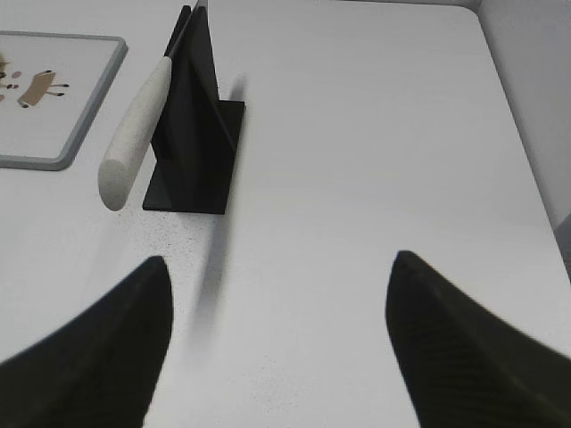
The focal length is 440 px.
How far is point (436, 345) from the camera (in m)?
0.089
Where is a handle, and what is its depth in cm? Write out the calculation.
Position in the image: (136, 129)
Edges: (119, 125), (151, 138)
Size in pixels = sqrt((151 - 119)^2 + (138 - 125)^2) = 35 px
True size ≈ 2.1 cm
Distance = focal length * true size / size in pixels = 440 * 2.1 / 35 = 26.4 cm
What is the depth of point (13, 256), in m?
0.386
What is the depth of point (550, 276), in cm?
37.8
